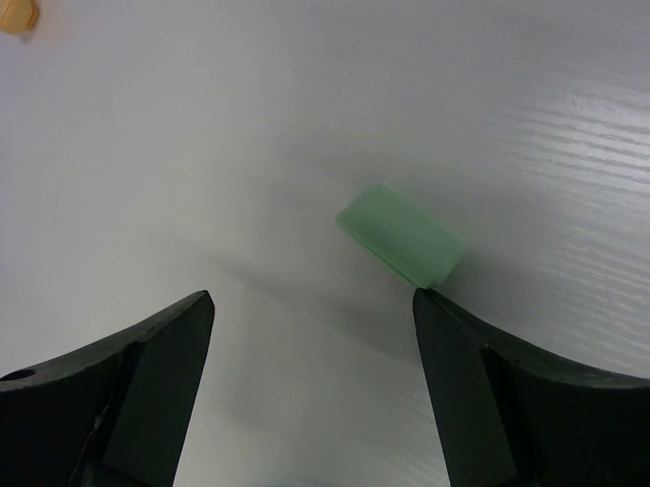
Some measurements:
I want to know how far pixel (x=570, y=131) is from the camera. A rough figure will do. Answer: About 5 inches
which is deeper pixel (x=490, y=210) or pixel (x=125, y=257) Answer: Pixel (x=125, y=257)
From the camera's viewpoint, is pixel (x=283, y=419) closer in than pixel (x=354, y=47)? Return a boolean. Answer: False
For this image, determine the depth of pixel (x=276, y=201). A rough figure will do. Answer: About 7 inches
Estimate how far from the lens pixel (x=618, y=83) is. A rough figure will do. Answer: About 5 inches
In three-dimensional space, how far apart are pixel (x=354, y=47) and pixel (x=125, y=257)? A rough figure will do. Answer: About 6 inches
